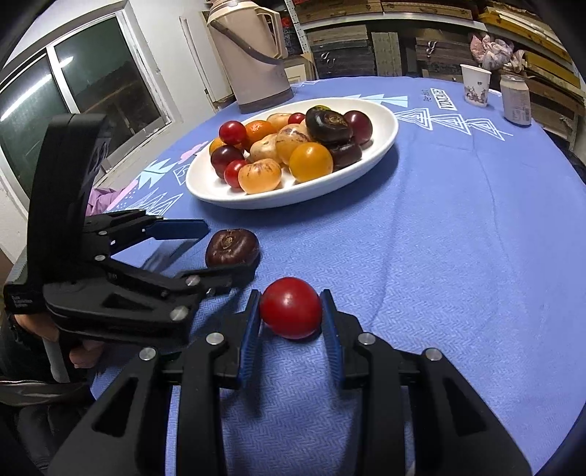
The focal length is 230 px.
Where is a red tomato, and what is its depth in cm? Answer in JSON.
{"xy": [292, 312], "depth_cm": 10.2}
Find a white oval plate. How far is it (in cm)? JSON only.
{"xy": [384, 146], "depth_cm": 16.1}
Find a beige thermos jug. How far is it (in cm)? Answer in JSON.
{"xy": [253, 50], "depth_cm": 37.7}
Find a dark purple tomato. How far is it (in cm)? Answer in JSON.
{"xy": [232, 246], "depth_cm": 15.5}
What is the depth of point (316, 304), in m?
0.108
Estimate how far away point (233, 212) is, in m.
0.222
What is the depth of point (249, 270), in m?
0.150
